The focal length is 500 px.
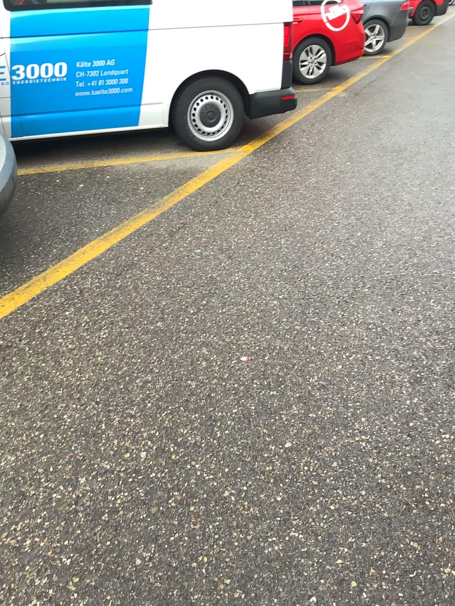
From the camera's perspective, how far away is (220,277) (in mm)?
2873

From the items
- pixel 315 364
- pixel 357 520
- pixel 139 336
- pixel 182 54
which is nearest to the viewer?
pixel 357 520

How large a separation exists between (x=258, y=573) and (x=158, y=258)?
1988mm

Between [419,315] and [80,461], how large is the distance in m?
1.72

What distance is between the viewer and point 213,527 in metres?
1.57

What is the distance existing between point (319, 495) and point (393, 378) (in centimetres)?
68

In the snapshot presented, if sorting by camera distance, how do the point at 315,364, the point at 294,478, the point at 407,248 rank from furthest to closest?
the point at 407,248, the point at 315,364, the point at 294,478

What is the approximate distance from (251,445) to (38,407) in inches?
34.1

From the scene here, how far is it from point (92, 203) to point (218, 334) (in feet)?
6.19

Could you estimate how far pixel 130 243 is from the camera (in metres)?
3.24

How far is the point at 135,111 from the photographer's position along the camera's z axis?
4.37m

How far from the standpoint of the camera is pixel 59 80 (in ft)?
13.4

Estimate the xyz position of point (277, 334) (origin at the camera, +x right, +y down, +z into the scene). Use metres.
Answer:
(0.24, 0.18, 2.41)

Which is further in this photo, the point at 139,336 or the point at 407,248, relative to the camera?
the point at 407,248

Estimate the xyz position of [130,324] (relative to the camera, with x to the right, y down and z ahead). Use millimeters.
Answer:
(-475, 138, 2488)

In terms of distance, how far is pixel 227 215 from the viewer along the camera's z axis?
3586mm

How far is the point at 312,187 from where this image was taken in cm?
399

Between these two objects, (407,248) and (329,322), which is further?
(407,248)

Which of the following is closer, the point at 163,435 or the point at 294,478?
the point at 294,478

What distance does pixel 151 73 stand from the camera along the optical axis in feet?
14.0

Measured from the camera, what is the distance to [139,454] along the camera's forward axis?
1814mm

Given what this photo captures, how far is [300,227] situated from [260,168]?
1195mm

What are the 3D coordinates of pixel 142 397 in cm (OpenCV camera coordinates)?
(-34, 41, 206)
